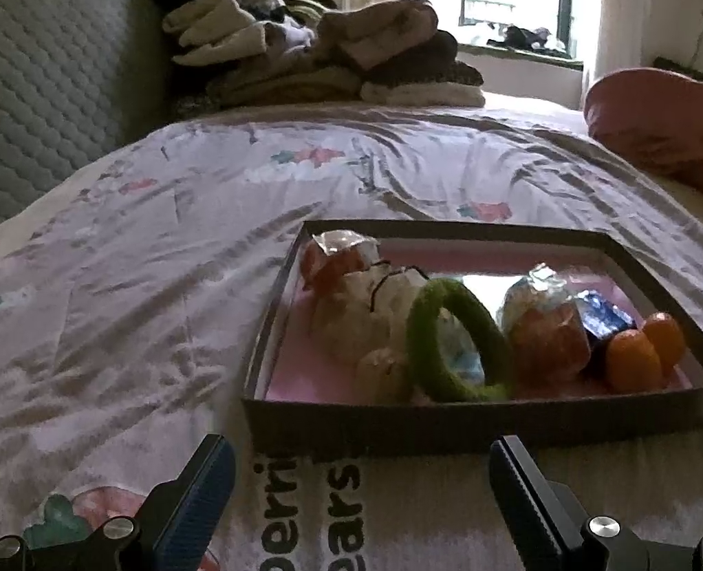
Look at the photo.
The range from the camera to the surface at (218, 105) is 47.4 inches.
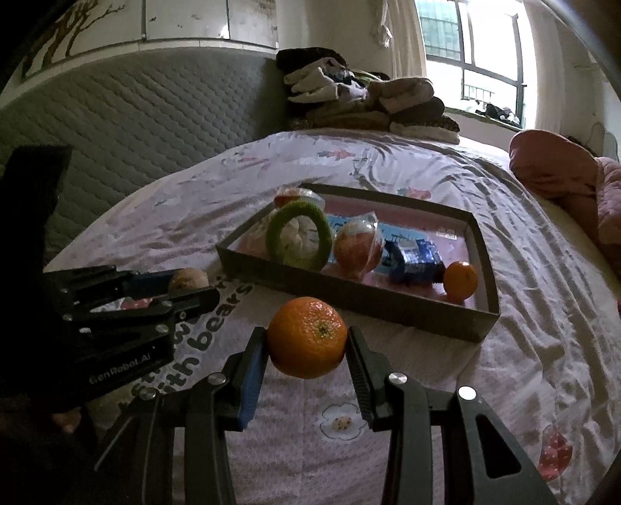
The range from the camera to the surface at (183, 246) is 12.8 inches.
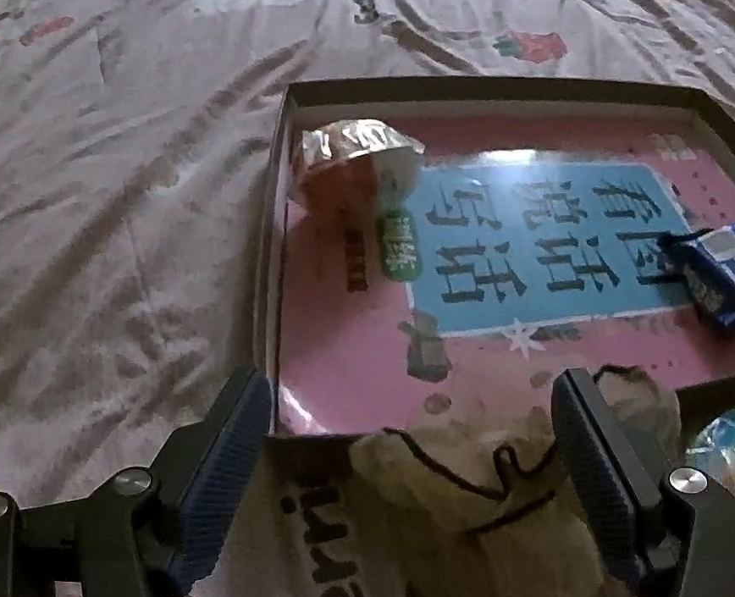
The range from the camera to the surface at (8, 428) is 7.6 inches.
